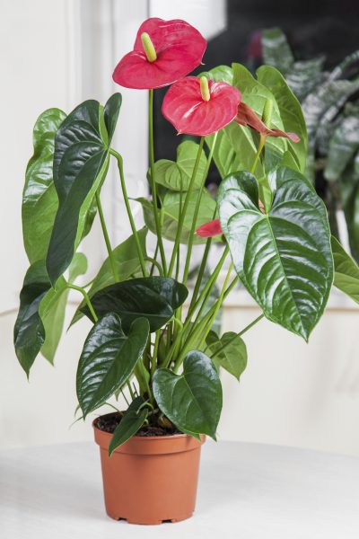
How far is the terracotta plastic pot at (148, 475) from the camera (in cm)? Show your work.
Opposite edges: (94, 439), (204, 439)
True size ~ 12.1 cm
Size in the image = 204 - 94 = 110 px
Focal length ~ 1330 px
Distance = focal length * true size / size in the image = 1330 * 12.1 / 110 = 146.3 cm
